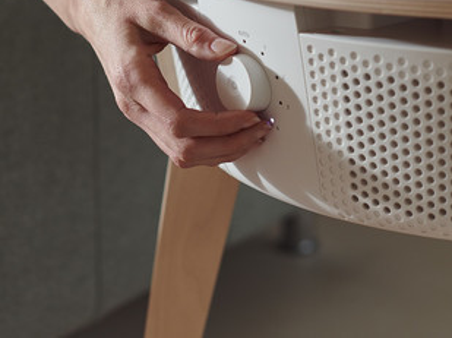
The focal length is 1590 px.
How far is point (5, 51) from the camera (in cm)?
151.6
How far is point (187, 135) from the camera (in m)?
1.124
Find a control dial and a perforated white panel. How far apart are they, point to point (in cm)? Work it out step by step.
Control dial: pixel (243, 84), depth ≈ 115.8 cm
Perforated white panel: pixel (413, 136), depth ≈ 110.9 cm
Gap in the image plane ≈ 12.4 cm
Depth gap = 115.8 - 110.9 = 4.9 cm
Distance = √(gap in the image plane² + depth gap²) = √(12.4² + 4.9²) = 13.3 cm
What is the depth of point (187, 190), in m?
1.344
